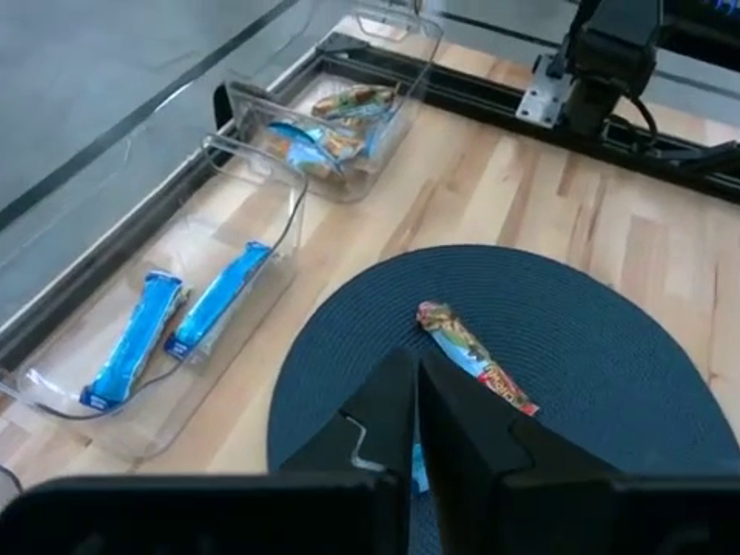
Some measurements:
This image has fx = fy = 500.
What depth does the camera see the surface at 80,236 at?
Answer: approximately 484 millimeters
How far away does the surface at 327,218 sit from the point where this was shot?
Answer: approximately 531 millimeters
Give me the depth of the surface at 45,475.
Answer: approximately 351 millimeters
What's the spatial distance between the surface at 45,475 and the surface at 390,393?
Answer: approximately 379 millimeters
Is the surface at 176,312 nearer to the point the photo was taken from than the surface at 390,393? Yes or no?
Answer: no
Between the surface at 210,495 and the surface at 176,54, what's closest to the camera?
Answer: the surface at 210,495
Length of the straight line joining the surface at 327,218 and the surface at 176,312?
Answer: approximately 181 millimeters
